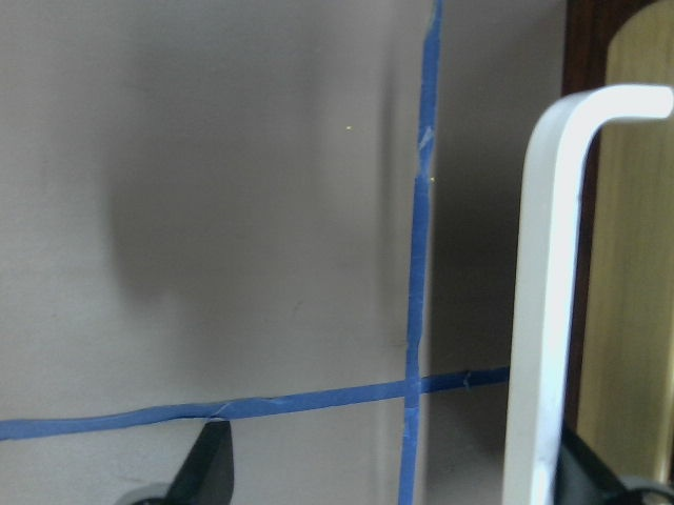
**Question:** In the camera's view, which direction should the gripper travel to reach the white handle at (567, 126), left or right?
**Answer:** right

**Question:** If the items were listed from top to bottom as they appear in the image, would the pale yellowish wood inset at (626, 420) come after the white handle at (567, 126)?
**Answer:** yes

